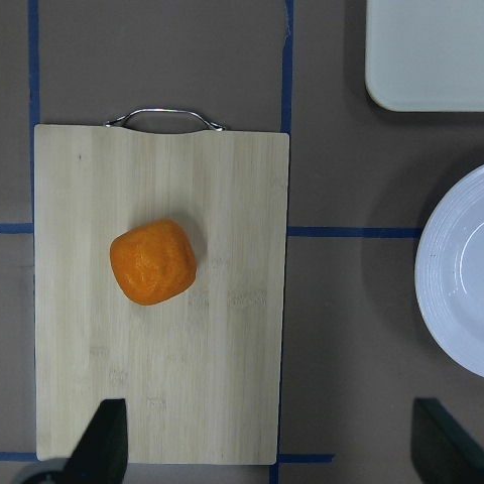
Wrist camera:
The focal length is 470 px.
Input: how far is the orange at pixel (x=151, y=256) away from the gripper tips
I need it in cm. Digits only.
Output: 24.5
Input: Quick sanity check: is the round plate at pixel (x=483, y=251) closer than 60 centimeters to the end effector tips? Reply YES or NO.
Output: YES
